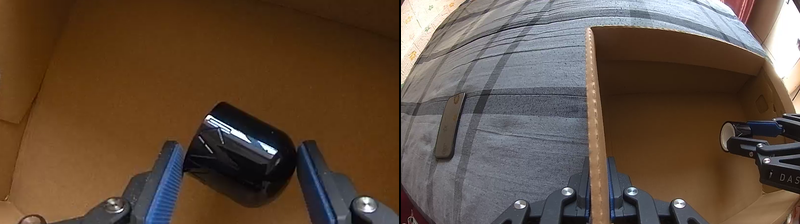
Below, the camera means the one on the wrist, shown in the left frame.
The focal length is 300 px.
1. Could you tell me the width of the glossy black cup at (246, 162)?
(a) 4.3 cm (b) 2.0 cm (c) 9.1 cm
a
